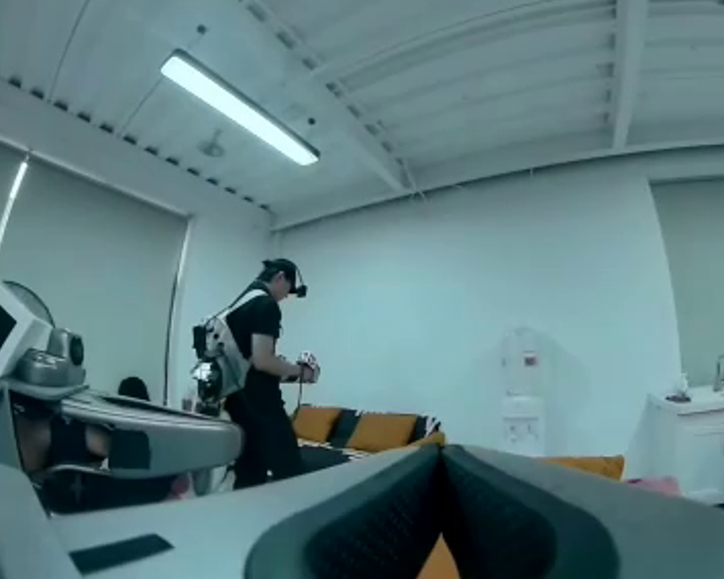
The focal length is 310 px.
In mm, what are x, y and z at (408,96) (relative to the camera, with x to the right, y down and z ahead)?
(306, -1481, 2139)

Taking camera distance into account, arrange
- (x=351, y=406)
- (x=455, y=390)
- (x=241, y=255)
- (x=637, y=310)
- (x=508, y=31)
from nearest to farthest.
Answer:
(x=508, y=31), (x=637, y=310), (x=455, y=390), (x=351, y=406), (x=241, y=255)

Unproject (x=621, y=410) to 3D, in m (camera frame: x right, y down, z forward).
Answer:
(1.890, 0.948, 1.727)

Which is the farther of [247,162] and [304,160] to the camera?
[247,162]

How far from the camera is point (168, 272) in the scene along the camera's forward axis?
11.011 feet

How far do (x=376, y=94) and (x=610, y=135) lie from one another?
2.036 m

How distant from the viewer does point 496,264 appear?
255.3 centimetres

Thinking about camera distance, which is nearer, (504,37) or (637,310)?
(504,37)

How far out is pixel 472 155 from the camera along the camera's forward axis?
2699 mm

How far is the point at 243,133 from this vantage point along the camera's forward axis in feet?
8.862

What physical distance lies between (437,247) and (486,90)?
1476 millimetres

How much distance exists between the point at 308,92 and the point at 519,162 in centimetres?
184.8

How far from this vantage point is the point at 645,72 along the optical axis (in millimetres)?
1344

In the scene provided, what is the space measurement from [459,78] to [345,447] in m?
3.153

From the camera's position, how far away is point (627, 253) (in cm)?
191.5

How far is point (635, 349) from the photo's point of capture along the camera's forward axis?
5.757ft

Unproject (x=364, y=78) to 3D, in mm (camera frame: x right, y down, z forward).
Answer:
(-43, -1524, 2019)

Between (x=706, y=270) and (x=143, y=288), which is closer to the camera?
(x=706, y=270)

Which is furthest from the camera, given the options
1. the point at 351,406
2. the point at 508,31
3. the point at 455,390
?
the point at 351,406

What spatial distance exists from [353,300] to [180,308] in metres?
1.880

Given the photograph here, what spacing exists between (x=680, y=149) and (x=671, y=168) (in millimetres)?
242

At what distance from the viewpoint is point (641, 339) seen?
1739 mm

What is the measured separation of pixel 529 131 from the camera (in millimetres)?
2257
